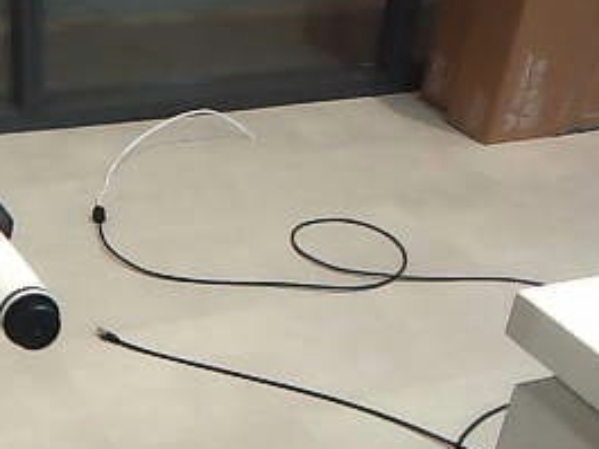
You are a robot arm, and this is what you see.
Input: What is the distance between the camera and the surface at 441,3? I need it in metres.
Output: 2.8
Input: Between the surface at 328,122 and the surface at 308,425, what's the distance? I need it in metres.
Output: 1.3
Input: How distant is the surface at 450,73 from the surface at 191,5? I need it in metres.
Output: 0.7
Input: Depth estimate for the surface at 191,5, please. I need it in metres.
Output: 2.6
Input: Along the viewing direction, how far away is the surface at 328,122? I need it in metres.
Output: 2.8
